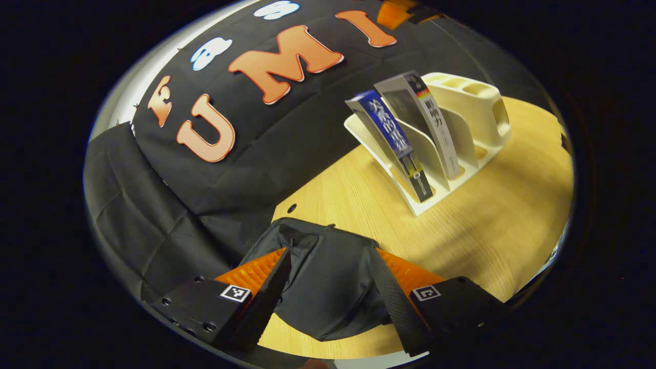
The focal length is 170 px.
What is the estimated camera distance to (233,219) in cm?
88.8

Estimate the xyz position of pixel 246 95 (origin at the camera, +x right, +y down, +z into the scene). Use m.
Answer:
(-0.316, -0.426, 0.497)

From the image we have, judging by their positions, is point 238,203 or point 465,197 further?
point 238,203

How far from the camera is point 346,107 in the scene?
0.597 meters

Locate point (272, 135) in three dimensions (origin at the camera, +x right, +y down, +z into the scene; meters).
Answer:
(-0.225, -0.258, 0.637)

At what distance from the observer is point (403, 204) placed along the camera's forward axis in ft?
1.090

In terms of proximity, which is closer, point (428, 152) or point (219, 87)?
point (428, 152)

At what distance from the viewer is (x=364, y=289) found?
19.7 cm

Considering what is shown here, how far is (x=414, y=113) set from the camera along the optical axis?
0.237m

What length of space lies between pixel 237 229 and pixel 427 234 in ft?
3.396

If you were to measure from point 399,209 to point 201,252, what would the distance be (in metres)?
1.028

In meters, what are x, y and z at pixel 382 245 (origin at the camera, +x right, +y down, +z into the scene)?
(0.110, 0.127, 0.292)

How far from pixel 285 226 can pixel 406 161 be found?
15.31 inches

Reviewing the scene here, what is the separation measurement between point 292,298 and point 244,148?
67.9 centimetres

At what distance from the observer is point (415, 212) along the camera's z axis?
0.280 meters

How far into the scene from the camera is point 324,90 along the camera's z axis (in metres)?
0.538

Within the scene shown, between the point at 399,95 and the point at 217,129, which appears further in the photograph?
the point at 217,129

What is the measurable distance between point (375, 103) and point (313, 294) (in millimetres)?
374

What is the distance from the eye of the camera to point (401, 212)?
1.049ft

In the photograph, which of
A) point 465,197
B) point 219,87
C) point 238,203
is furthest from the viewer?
point 238,203

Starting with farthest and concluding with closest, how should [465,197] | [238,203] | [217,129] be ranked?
[238,203] > [217,129] > [465,197]

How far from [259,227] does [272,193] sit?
30.2 centimetres

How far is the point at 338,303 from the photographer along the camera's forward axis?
0.201 m
